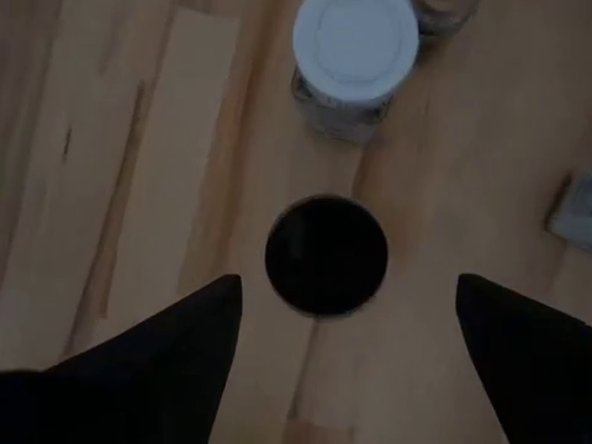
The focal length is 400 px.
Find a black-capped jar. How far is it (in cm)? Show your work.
Location: (326, 255)
Opposite edges: (264, 256), (387, 256)
Span in pixels = 387 − 264 = 123 px
Actual span ≈ 4.2 cm
Depth = focal length × actual span ÷ span in pixels = 400 × 4.2 ÷ 123 = 13.7 cm
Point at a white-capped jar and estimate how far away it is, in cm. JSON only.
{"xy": [354, 56], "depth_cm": 14.4}
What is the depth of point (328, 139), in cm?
25.3
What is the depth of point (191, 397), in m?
0.07
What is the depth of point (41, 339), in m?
0.27
